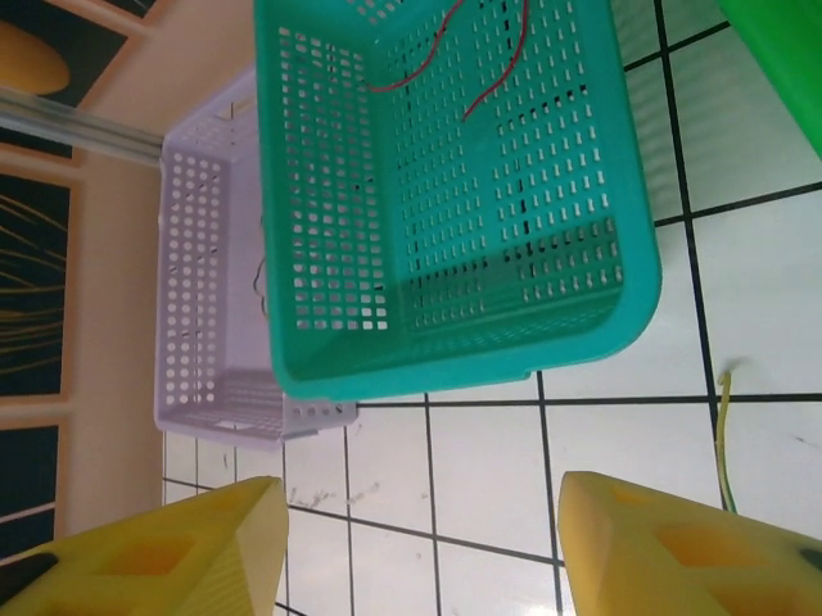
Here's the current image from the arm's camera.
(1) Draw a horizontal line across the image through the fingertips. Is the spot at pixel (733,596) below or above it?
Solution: Below
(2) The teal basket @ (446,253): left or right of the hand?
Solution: right
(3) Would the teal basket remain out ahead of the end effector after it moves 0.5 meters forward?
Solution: No
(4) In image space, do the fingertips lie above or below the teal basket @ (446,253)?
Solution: Below
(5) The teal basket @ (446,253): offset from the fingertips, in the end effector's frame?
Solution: Right 0.024 meters / down 0.060 meters / forward 0.301 meters
